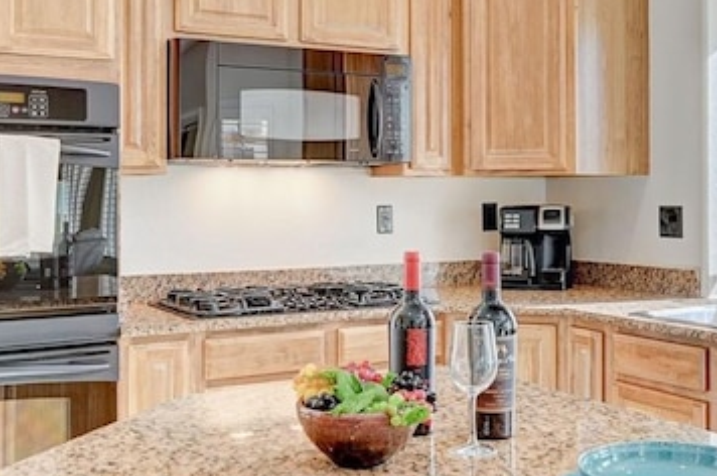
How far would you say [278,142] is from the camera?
11.4 ft

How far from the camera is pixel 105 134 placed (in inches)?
116

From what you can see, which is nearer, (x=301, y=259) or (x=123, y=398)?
(x=123, y=398)

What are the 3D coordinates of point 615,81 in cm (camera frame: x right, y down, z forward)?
(102, -62, 375)

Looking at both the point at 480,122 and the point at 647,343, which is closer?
the point at 647,343

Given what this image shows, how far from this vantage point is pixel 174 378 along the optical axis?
311cm

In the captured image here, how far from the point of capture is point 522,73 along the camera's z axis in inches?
146

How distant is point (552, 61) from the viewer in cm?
366

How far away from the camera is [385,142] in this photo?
363 cm

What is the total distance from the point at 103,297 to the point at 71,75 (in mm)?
663

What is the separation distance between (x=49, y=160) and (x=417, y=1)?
1.58 metres

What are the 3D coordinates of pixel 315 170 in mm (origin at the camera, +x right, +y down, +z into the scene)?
(-172, -273, 3916)

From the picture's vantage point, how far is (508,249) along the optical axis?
410 centimetres

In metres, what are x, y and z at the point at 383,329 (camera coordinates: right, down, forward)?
(0.09, 0.32, 3.41)

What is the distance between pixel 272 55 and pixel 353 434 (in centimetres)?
225

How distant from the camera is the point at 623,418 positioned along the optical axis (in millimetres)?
1722

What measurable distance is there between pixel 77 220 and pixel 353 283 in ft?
4.23

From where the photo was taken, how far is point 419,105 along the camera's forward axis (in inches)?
148

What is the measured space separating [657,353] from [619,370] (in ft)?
0.65

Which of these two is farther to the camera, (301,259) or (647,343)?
(301,259)

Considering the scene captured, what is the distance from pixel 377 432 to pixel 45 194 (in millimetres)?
1752

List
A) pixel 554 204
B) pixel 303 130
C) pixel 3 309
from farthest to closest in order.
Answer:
pixel 554 204 > pixel 303 130 > pixel 3 309

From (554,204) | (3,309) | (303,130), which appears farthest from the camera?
(554,204)
